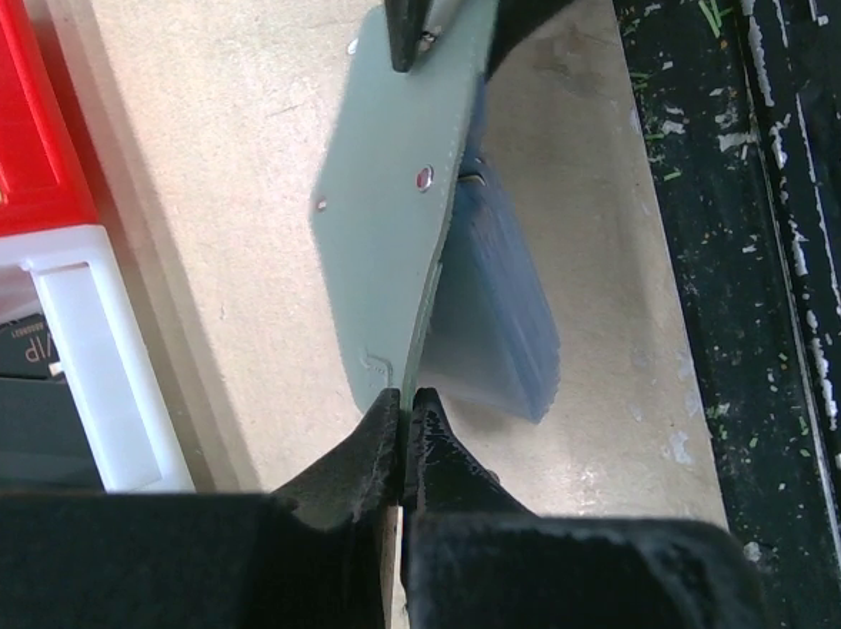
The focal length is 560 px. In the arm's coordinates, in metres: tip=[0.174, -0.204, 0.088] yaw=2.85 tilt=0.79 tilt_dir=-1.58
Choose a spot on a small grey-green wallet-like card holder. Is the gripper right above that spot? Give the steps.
Small grey-green wallet-like card holder: at (399, 313)
Where the gripper would land: (437, 383)
Gap right in the image: about -0.003 m
Gap up in the image: about 0.024 m
Image right, in the arm's axes = (cos(yaw), sin(yaw)) = (cos(2.85), sin(2.85)) = (-0.958, 0.287)
Image up, in the arm's axes = (-sin(yaw), cos(yaw)) = (-0.287, -0.958)
Move = gap right * image right + gap up * image up = -0.003 * (-0.958, 0.287) + 0.024 * (-0.287, -0.958) = (-0.004, -0.024) m
Goal = tip + move = (0.174, -0.204) + (-0.004, -0.024) = (0.170, -0.228) m
Length of the move = sqrt((-0.004)^2 + (-0.024)^2) = 0.024 m
Lined up (within 0.02 m)? 0.024 >= 0.02, so no
